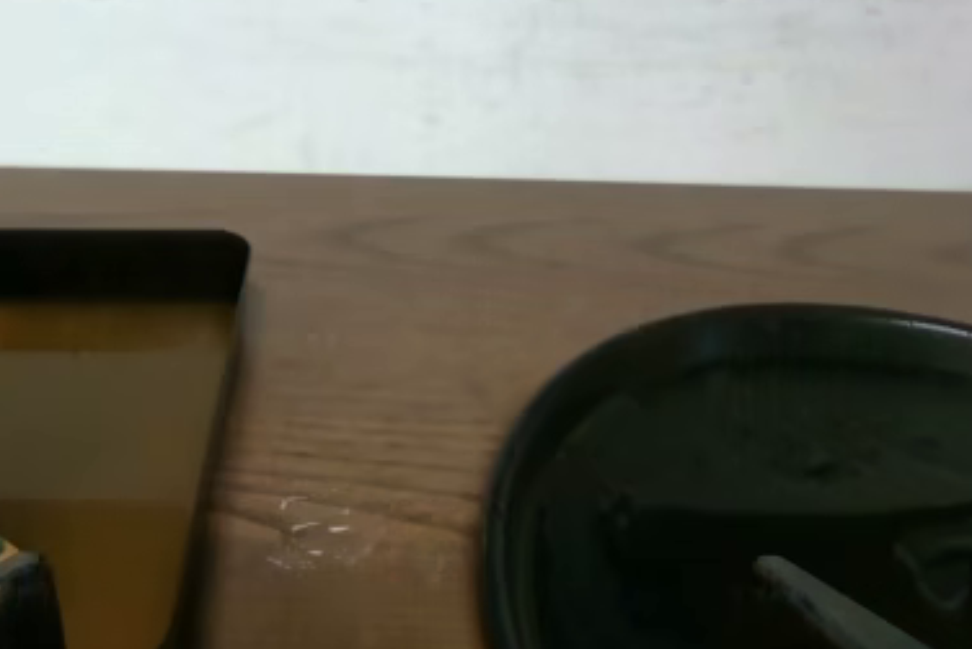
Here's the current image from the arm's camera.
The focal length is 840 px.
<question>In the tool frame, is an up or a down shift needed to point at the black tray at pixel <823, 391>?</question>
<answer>Down.</answer>
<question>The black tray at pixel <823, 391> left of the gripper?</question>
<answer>No.</answer>
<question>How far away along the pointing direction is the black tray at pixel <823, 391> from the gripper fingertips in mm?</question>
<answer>266 millimetres forward.</answer>
